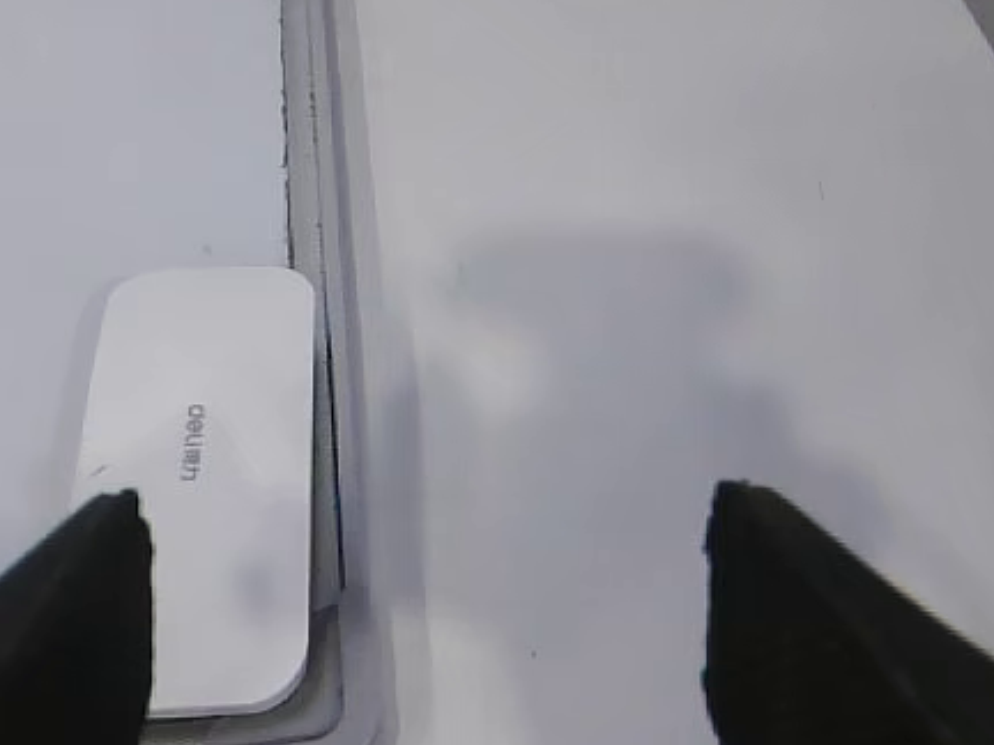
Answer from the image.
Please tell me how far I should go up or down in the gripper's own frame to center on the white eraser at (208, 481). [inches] You'd move 3.1 in down.
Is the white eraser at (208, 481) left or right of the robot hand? The white eraser at (208, 481)? left.
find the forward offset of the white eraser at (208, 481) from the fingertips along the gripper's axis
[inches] The white eraser at (208, 481) is 5.6 in ahead.
